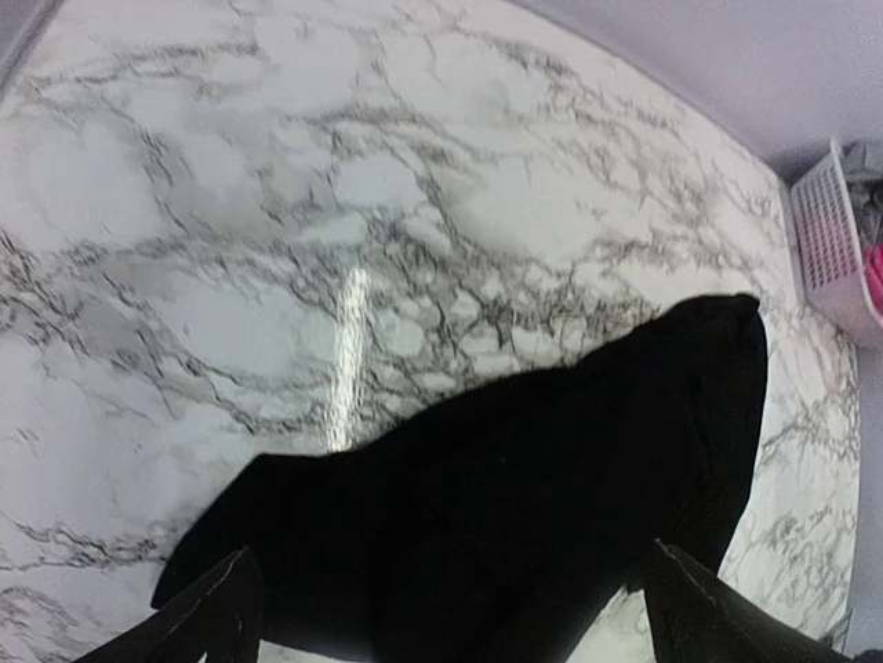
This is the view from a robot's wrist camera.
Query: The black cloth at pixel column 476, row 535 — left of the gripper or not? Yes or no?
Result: no
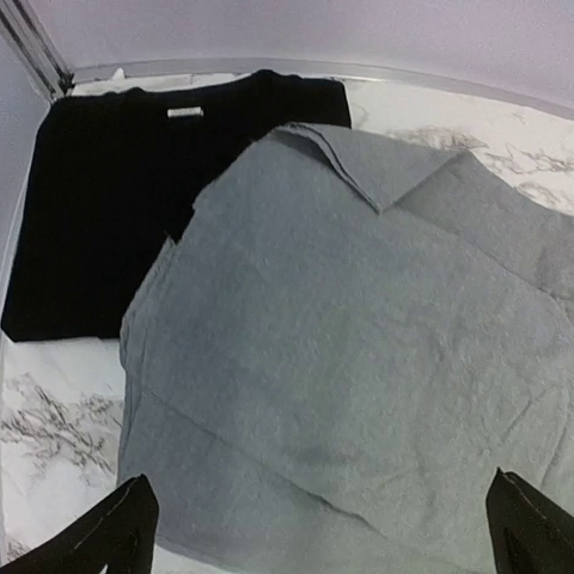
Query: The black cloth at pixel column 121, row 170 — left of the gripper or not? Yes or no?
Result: yes
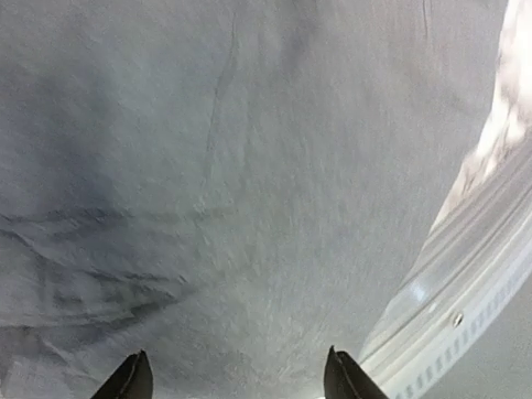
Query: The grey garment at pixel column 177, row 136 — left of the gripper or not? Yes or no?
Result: yes
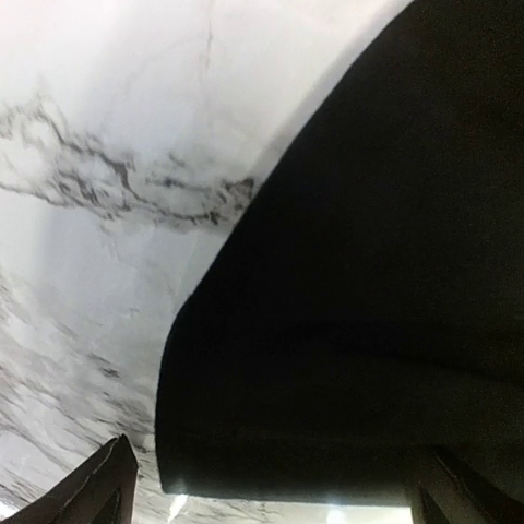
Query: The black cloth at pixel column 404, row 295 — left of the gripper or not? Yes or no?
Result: no
